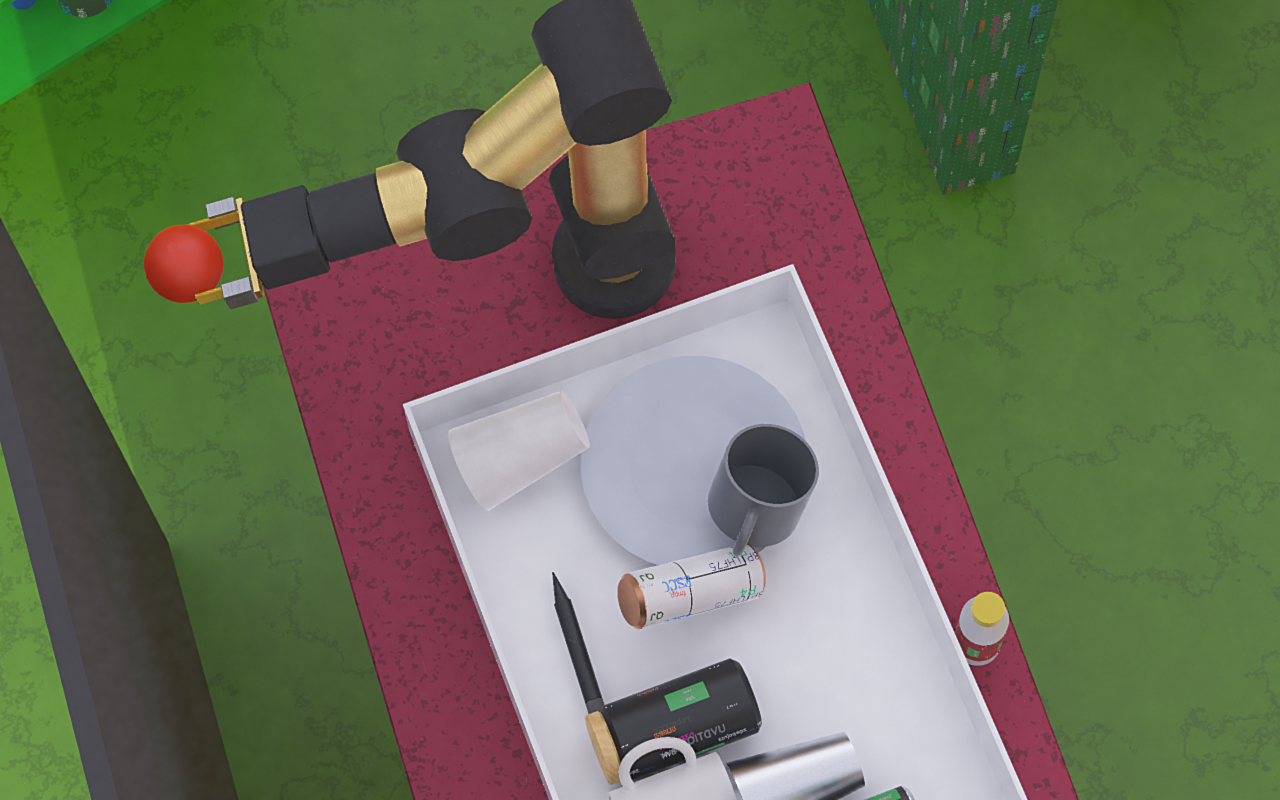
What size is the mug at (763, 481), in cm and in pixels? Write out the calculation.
Physical span ≈ 12.6 cm
Edge pixels: (732, 550), (788, 429)
Apparent span = √((788 − 732)² + (550 − 429)²) = 133 px
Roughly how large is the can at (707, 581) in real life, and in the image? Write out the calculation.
Physical span ≈ 14.1 cm
Edge pixels: (619, 604), (763, 568)
Apparent span = √((763 − 619)² + (604 − 568)²) = 148 px
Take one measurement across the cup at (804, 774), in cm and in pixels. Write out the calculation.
Physical span ≈ 11.7 cm
Edge pixels: (735, 793), (858, 760)
Apparent span = √((858 − 735)² + (793 − 760)²) = 127 px
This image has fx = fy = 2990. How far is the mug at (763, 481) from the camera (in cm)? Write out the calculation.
Distance = focal length × physical span ÷ apparent span = 2990 × 12.6 ÷ 133 = 283.3 cm
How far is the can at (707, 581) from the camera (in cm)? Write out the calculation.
Distance = focal length × physical span ÷ apparent span = 2990 × 14.1 ÷ 148 = 284.9 cm
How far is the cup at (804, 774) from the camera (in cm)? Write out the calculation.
Distance = focal length × physical span ÷ apparent span = 2990 × 11.7 ÷ 127 = 275.5 cm
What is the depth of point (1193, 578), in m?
3.679
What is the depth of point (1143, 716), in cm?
361.8
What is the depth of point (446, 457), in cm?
289.8
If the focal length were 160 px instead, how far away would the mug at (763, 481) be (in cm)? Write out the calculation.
Distance = focal length × physical span ÷ apparent span = 160 × 12.6 ÷ 133 = 15.2 cm
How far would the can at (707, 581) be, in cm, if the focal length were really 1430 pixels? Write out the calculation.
Distance = focal length × physical span ÷ apparent span = 1430 × 14.1 ÷ 148 = 136.2 cm
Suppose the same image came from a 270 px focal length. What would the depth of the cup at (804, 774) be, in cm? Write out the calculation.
Distance = focal length × physical span ÷ apparent span = 270 × 11.7 ÷ 127 = 24.9 cm
